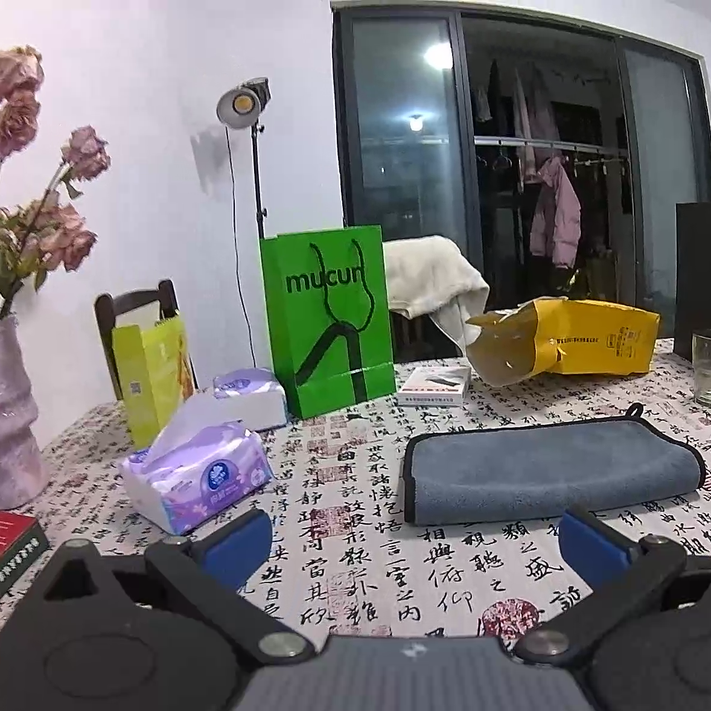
If the centre marker had to be moved to sit on the yellow bag @ x=564, y=347, should the marker go right or left? Answer in JSON. -> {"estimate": "right"}
Would turning the camera right swing it toward or away from the yellow bag @ x=564, y=347? Answer in JSON. -> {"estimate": "toward"}
